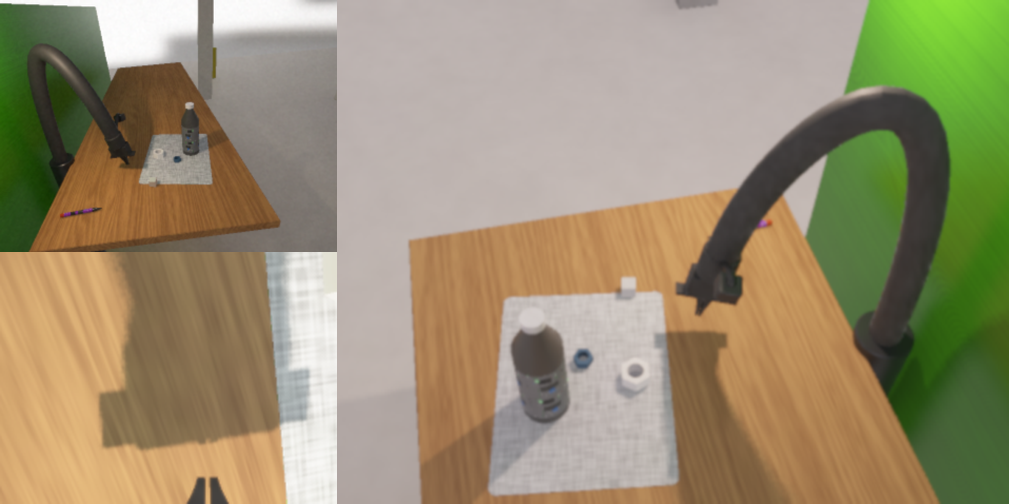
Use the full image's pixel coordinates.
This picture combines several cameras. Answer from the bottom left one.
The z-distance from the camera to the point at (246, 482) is 178 mm.
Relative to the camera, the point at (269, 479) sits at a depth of 179 mm.
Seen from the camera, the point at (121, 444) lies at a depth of 170 mm.
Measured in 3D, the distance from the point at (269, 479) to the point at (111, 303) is 124 mm.
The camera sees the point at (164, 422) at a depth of 171 mm.
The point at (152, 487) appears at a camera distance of 174 mm.
